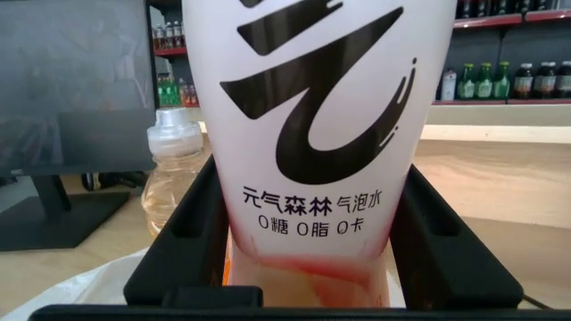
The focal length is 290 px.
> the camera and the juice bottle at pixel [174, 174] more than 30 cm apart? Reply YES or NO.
NO
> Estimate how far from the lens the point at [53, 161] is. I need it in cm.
47.6 cm
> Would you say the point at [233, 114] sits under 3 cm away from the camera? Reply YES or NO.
NO
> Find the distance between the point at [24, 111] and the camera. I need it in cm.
46.6 cm
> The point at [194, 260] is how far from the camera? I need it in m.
0.071 m
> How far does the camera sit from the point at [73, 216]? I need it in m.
0.544 m
